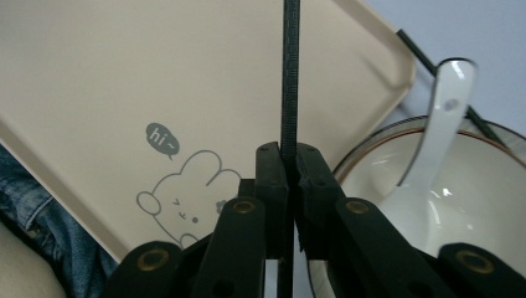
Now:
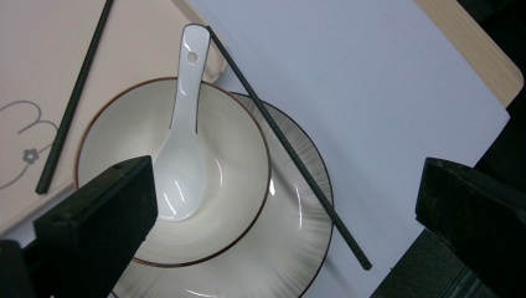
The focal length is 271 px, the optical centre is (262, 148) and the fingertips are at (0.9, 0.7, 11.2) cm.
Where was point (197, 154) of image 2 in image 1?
[426, 213]
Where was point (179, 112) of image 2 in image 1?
[418, 170]
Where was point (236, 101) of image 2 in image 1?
[499, 149]
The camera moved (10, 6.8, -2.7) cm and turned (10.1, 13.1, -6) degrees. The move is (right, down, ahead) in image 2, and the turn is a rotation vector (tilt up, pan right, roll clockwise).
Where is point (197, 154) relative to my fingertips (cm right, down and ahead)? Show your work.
Match in image 1: (426, 213)
Lens distortion: small
Corrected for the turn = (426, 213) rotated by (-10.1, -13.1, 6) degrees = (348, 270)
Disparity in x = 348 - 197 = 151 px
Pixels from centre = 348 - 262 = 86 px
Depth = (focal length * move right - pixels from centre * move ahead) / disparity = (271 * 10 - 86 * (-2.7)) / 151 = (2710 - (-232.2)) / 151 = 2942.2 / 151 = 19.5 cm
Right of the camera = (x - centre x) * depth / focal length = (197 - 262) * 19.5 / 271 = -4.7 cm
Down from the camera = (y - centre y) * depth / focal length = (154 - 148) * 19.5 / 271 = 0.4 cm
Offset = (right, down, depth) - fingertips = (-4.7, 0.4, 19.5) - (0.9, 0.7, 11.2) = (-5.6, -0.3, 8.3) cm
Is that point where the fingertips would close? no
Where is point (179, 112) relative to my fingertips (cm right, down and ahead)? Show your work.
Match in image 1: (418, 170)
Lens distortion: small
Corrected for the turn = (418, 170) rotated by (-10.1, -13.1, 6) degrees = (342, 227)
Disparity in x = 342 - 179 = 163 px
Pixels from centre = 342 - 262 = 80 px
Depth = (focal length * move right - pixels from centre * move ahead) / disparity = (271 * 10 - 80 * (-2.7)) / 163 = (2710 - (-216)) / 163 = 2926 / 163 = 18.0 cm
Right of the camera = (x - centre x) * depth / focal length = (179 - 262) * 18.0 / 271 = -5.5 cm
Down from the camera = (y - centre y) * depth / focal length = (112 - 148) * 18.0 / 271 = -2.4 cm
Offset = (right, down, depth) - fingertips = (-5.5, -2.4, 18.0) - (0.9, 0.7, 11.2) = (-6.4, -3.1, 6.8) cm
Is that point where the fingertips would close? no
